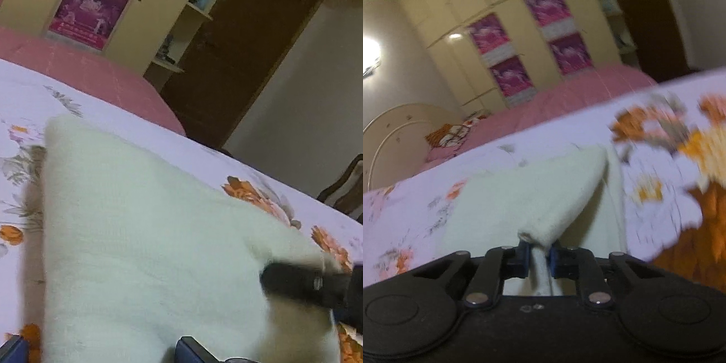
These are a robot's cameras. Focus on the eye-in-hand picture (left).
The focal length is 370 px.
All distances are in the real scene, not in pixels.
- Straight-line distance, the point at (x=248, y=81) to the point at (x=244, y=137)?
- 55 cm
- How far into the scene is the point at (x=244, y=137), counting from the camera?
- 358 cm
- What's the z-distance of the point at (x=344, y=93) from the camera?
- 273 cm
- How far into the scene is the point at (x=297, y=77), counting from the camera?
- 324 cm
